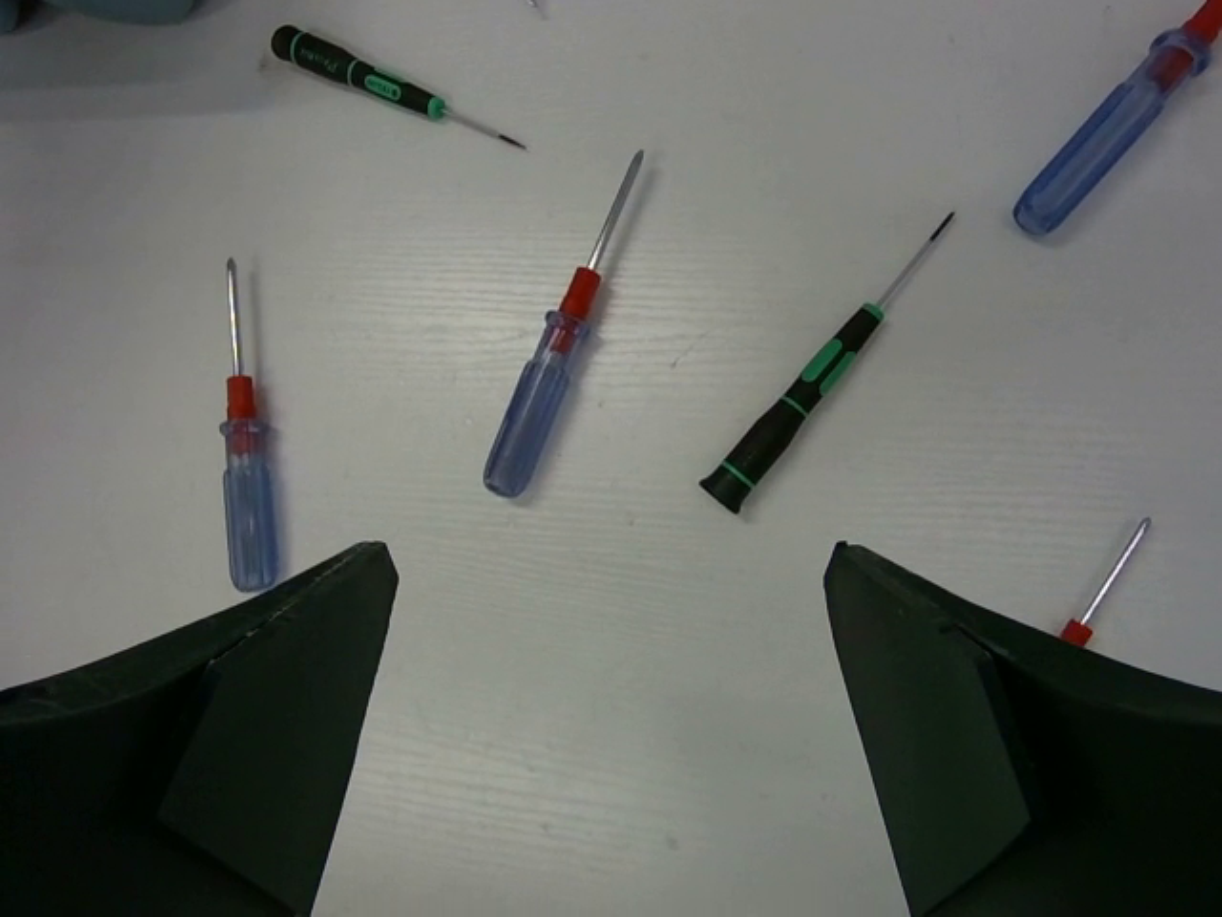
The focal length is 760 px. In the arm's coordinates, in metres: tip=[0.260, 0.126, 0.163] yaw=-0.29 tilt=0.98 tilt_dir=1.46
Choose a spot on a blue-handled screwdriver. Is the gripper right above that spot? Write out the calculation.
Blue-handled screwdriver: pixel (249, 476)
Spot straight below the gripper: (713, 546)
Error right in the picture ≈ -0.215 m
Error up in the picture ≈ 0.033 m
Picture right, in the arm's axes = (cos(yaw), sin(yaw)) = (cos(-0.29), sin(-0.29)) = (0.958, -0.286)
Picture up, in the arm's axes = (-sin(yaw), cos(yaw)) = (0.286, 0.958)
Move = error right × picture right + error up × picture up = -0.215 × (0.958, -0.286) + 0.033 × (0.286, 0.958) = (-0.197, 0.093) m
Goal = tip + move = (0.260, 0.126) + (-0.197, 0.093) = (0.063, 0.219) m
Distance to move = √((-0.197)² + 0.093²) = 0.218 m
Lined up (within 0.02 m)? 0.218 ≥ 0.02, so no
